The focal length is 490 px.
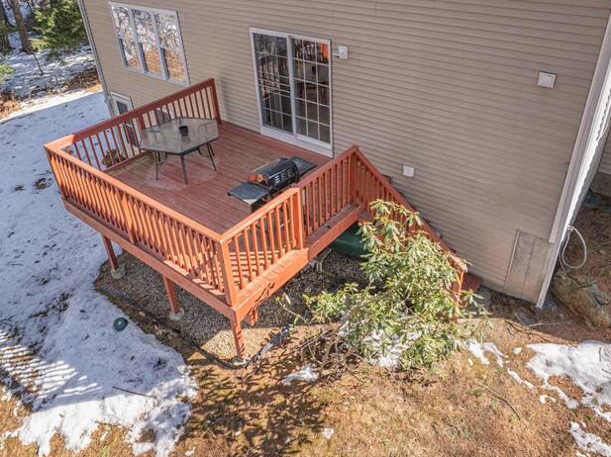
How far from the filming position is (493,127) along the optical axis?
19.7ft

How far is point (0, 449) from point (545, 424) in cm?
655

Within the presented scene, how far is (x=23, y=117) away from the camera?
1535 centimetres

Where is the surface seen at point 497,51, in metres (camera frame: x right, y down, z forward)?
(2.19, -2.01, 5.54)

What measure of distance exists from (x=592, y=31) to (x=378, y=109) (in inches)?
110

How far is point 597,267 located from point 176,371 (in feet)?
20.2

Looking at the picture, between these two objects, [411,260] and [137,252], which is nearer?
[411,260]

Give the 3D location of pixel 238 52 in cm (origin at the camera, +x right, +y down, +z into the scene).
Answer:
(-116, -303, 837)

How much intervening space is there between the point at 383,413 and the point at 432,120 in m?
3.80

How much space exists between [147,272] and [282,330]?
2.85m

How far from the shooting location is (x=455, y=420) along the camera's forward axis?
5.69m

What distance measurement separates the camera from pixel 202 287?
5810 millimetres

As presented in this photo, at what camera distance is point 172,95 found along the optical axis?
27.7 ft

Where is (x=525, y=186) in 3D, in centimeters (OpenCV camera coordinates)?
(275, -53, 609)

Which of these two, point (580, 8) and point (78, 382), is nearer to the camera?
point (580, 8)

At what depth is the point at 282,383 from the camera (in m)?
6.28

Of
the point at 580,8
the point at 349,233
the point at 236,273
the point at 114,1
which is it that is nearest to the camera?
the point at 580,8

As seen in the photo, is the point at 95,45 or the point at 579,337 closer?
the point at 579,337

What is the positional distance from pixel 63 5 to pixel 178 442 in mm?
17037

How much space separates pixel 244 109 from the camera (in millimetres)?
8907

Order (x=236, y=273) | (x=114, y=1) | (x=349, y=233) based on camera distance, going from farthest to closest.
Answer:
1. (x=114, y=1)
2. (x=349, y=233)
3. (x=236, y=273)

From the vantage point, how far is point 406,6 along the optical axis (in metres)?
6.00

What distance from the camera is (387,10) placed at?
6.18 metres
